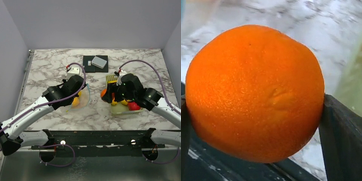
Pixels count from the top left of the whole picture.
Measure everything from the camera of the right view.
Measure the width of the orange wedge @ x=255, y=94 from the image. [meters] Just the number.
0.069
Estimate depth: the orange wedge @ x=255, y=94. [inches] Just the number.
4.2
